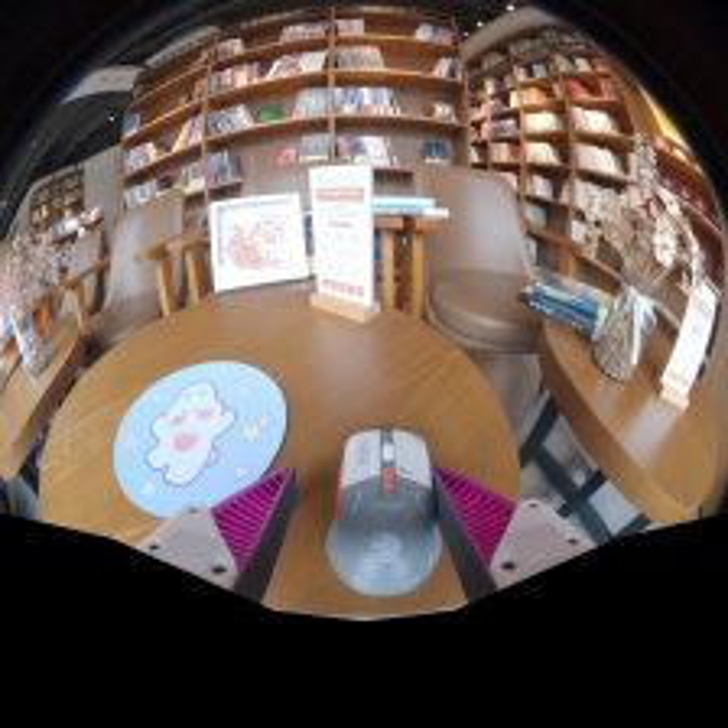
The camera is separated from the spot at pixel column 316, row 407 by 26.4 cm.
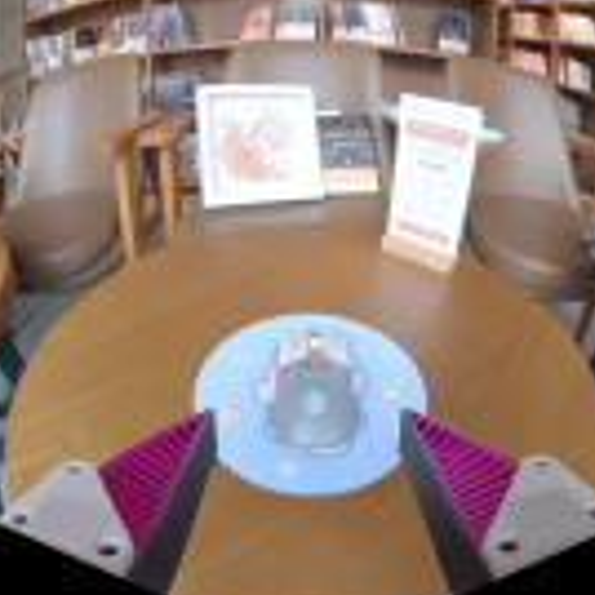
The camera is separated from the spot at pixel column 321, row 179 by 92.9 cm.
